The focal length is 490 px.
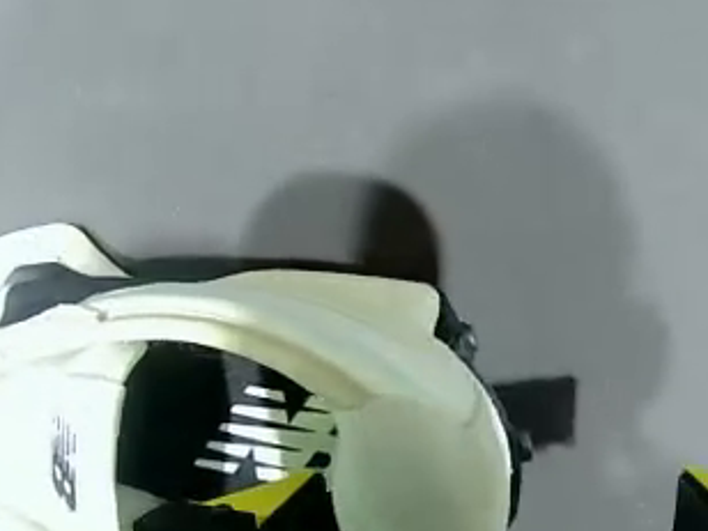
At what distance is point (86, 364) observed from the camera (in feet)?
0.327

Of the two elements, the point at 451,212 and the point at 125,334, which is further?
the point at 451,212

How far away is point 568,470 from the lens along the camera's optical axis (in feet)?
0.557

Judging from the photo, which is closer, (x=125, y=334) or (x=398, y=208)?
(x=125, y=334)

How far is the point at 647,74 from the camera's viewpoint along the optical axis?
6.56 inches

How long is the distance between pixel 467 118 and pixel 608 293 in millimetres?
87

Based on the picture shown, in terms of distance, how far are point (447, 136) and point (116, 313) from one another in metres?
0.130

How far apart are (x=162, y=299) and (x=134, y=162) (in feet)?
0.385

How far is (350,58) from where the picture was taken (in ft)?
0.591

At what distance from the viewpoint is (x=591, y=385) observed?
6.65 inches

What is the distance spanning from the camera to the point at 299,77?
0.182 m

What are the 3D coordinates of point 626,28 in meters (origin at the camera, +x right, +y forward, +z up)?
(0.107, 0.168, 0.106)

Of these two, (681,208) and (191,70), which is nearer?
(681,208)

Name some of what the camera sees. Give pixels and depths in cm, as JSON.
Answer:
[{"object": "white sneaker", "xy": [410, 442], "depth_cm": 8.5}, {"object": "dark insole", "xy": [254, 442], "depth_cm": 14.1}]

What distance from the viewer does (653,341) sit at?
0.166 metres

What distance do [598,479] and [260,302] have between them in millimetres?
157

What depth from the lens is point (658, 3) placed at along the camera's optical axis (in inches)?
6.52

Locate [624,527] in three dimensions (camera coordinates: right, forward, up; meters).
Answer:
(0.111, 0.166, -0.116)
